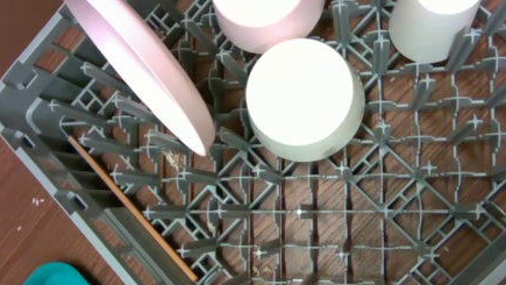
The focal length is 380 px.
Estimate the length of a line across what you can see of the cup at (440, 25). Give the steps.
Physical size: about 7.6 cm
Endpoints: (389, 25), (470, 25)
Apparent size = 470 - 389 = 81 px
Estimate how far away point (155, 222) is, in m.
0.453
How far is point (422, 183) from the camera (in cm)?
38.9
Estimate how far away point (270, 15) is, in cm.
34.6
